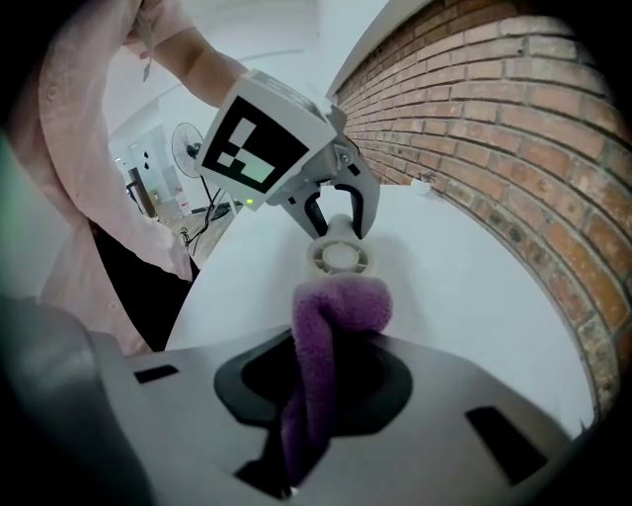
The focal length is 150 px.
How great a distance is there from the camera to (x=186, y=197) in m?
2.063

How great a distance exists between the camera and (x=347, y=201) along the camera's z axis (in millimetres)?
353

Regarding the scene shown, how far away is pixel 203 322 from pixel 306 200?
175 mm

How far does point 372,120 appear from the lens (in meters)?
0.708

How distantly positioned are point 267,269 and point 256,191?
112 mm

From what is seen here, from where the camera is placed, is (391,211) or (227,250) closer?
(227,250)

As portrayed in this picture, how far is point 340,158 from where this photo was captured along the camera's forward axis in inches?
4.16

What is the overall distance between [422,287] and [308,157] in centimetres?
18.3

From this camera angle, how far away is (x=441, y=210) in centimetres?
31.4

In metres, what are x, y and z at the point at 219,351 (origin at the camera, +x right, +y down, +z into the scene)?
(-0.095, 0.099, 0.113)

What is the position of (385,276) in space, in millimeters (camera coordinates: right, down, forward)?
(85, 32, 173)

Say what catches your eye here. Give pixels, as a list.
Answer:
- cloth (336, 317)

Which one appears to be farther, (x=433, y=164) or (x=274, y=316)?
(x=433, y=164)

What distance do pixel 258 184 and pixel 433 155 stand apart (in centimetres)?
57.7

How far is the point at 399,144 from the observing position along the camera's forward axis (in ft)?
1.773

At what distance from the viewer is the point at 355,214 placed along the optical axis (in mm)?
174

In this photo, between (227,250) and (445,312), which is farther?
(227,250)

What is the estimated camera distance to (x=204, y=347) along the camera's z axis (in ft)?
0.361
